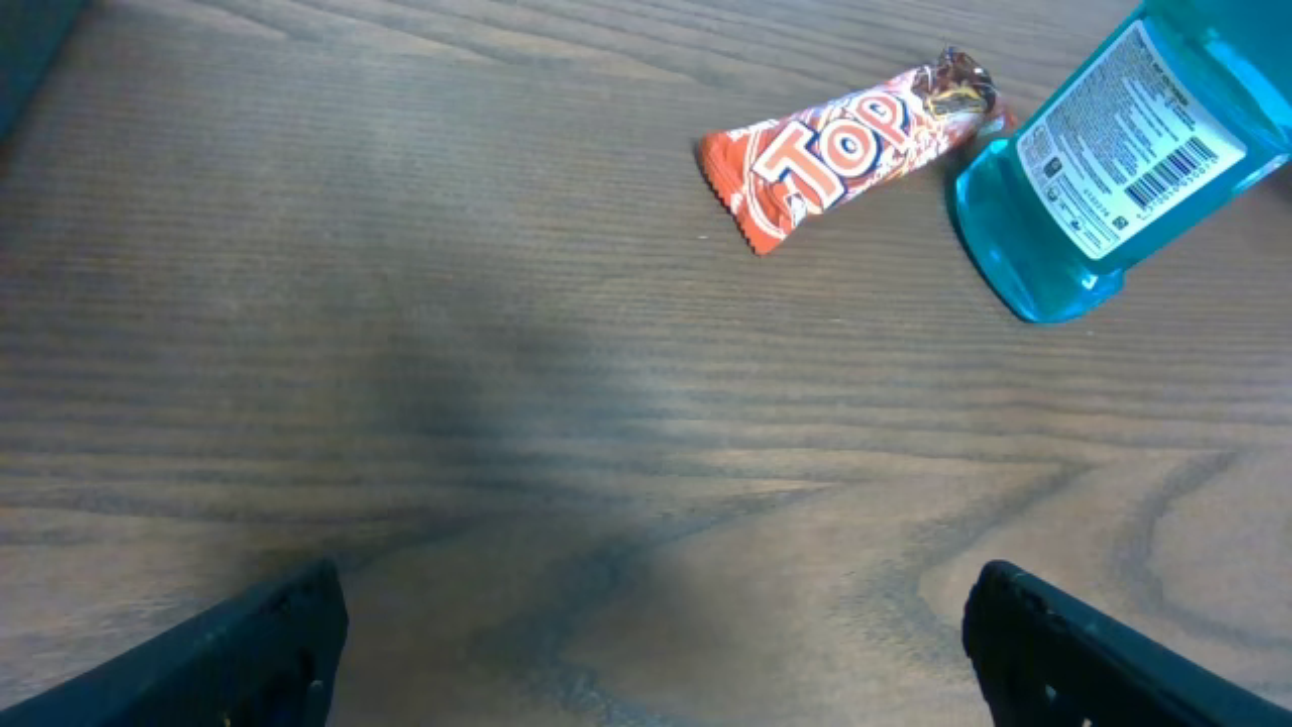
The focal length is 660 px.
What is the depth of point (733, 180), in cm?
25.0
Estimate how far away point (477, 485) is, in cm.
18.5
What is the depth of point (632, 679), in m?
0.173
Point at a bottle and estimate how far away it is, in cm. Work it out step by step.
Pixel: (1159, 132)
Edges: (1082, 67), (1199, 218)
Size in the image = √((1199 - 1082)² + (218 - 67)²) = 191 px
Physical size ≈ 6.5 cm
Distance from the camera = focal length × physical size / size in the image = 660 × 6.5 / 191 = 22.5 cm
